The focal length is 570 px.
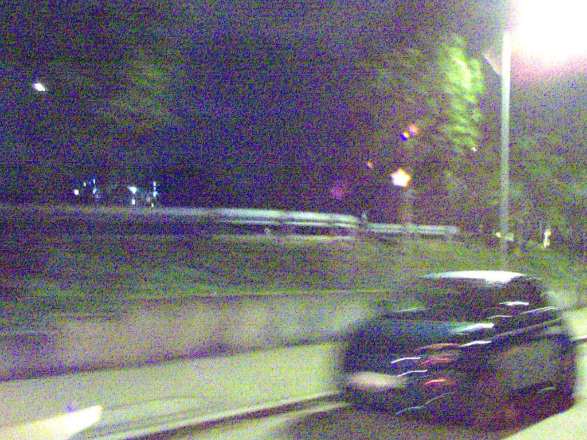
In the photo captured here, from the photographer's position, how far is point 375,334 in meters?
5.87

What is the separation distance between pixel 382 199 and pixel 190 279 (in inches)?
2493

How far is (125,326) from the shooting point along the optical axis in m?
7.50

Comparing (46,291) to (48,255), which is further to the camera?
(48,255)

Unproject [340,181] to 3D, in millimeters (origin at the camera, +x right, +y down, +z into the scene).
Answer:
(5240, -4160, 66754)

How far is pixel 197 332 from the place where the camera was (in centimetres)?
837

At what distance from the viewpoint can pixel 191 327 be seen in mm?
8319

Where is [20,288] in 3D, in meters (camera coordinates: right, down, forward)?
(-3.79, 0.91, 7.56)

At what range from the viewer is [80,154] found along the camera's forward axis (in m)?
10.3

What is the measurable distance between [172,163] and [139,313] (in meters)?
67.9

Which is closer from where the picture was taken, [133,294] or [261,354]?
[133,294]

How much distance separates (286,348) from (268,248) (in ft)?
10.7

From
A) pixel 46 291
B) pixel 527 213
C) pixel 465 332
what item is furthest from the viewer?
pixel 527 213

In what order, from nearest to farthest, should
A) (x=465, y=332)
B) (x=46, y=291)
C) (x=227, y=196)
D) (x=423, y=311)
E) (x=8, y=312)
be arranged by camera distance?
(x=465, y=332), (x=423, y=311), (x=8, y=312), (x=46, y=291), (x=227, y=196)

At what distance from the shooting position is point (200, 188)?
240 ft

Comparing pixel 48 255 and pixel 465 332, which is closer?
pixel 465 332

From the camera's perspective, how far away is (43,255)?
866cm

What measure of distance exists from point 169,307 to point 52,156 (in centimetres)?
307

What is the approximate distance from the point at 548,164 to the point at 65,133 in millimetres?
17967

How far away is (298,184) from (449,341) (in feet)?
212

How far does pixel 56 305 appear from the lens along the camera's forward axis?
7343 millimetres

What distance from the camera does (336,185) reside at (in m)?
64.1

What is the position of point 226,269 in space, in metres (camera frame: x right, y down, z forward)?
(-1.23, 0.87, 10.29)
